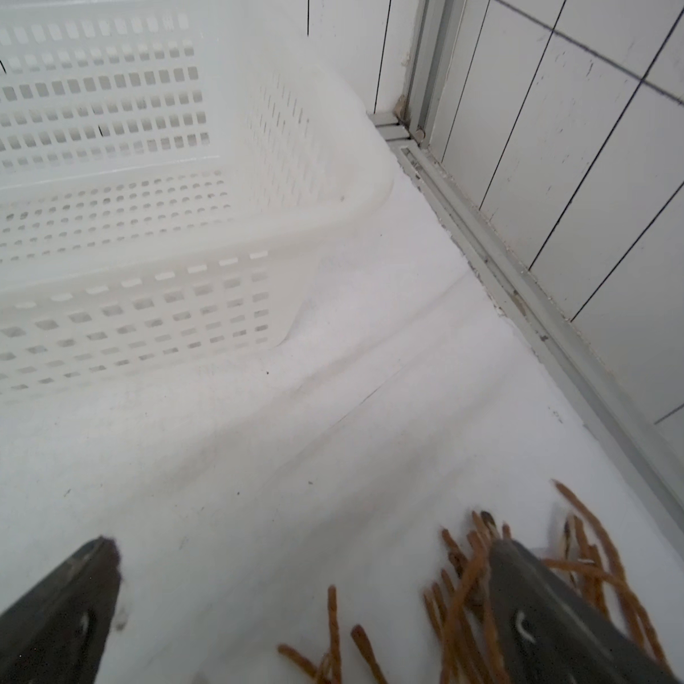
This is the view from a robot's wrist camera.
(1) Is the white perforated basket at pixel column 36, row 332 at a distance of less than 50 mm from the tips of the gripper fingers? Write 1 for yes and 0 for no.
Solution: 0
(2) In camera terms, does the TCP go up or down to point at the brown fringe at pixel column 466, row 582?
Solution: down
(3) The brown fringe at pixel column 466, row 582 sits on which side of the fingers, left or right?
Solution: right
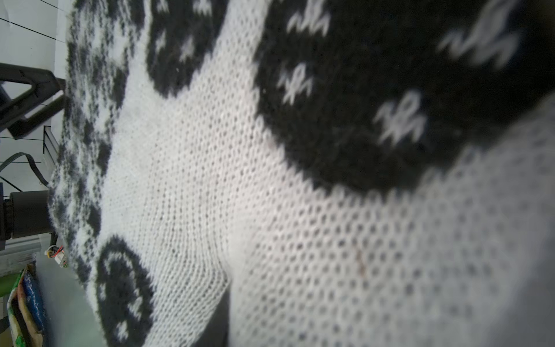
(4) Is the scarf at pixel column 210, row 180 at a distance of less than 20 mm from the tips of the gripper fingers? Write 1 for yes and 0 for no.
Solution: 0
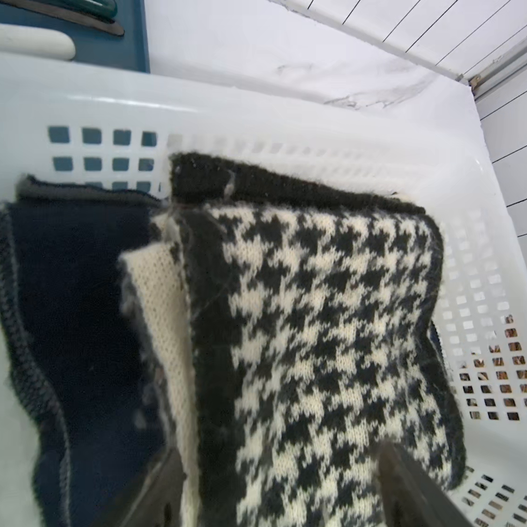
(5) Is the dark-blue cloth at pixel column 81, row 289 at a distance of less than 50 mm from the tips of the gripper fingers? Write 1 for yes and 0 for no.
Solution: 0
